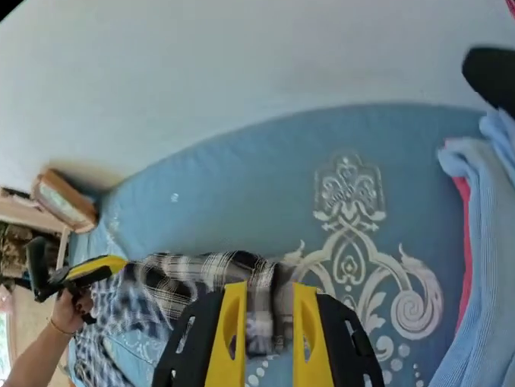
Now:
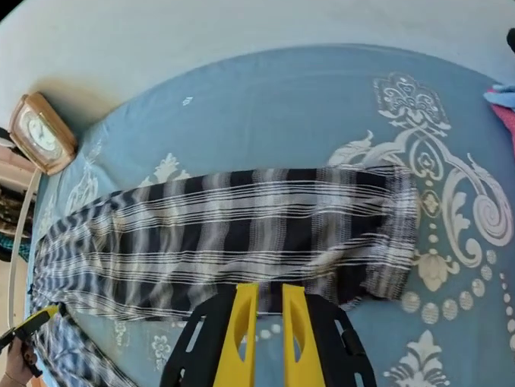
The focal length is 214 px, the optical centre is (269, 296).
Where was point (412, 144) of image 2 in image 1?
[339, 248]
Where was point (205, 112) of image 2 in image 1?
[187, 215]
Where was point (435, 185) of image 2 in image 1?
[354, 289]
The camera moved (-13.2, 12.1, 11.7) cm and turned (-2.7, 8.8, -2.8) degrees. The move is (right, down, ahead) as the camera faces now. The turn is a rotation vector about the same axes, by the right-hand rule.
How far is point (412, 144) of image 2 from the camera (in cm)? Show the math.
Same point in image 1: (339, 248)
Lens distortion: too large to triangulate
Depth ≈ 20.7 cm
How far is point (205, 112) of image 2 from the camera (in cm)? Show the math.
Same point in image 1: (187, 215)
Lens distortion: too large to triangulate
Depth ≈ 30.5 cm
